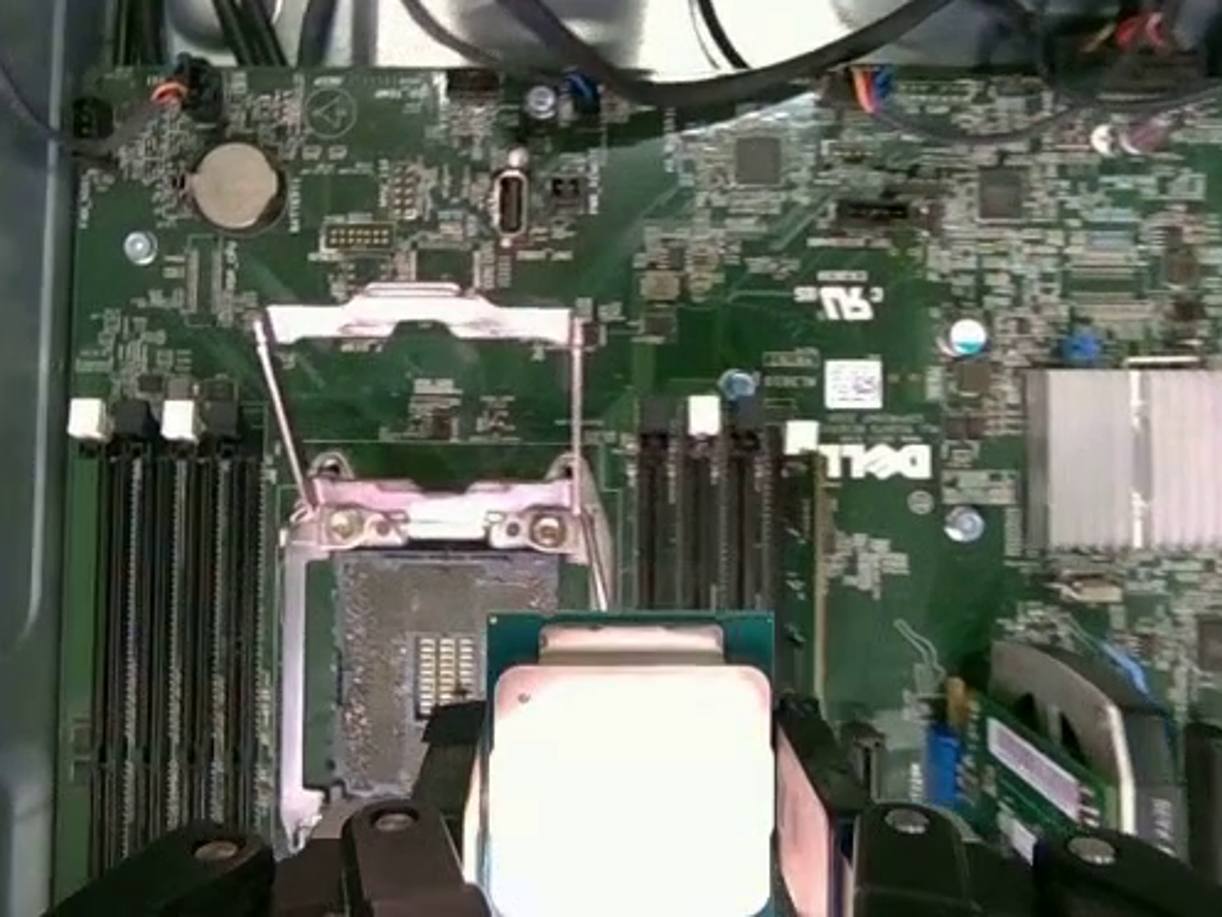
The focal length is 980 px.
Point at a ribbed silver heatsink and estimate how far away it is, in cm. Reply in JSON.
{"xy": [1132, 456], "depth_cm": 21.7}
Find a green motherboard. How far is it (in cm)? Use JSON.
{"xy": [898, 303], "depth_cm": 23.1}
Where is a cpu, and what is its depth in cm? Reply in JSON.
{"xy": [628, 783], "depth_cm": 14.5}
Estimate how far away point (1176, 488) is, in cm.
21.8
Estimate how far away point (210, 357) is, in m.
0.230
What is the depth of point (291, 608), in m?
0.225
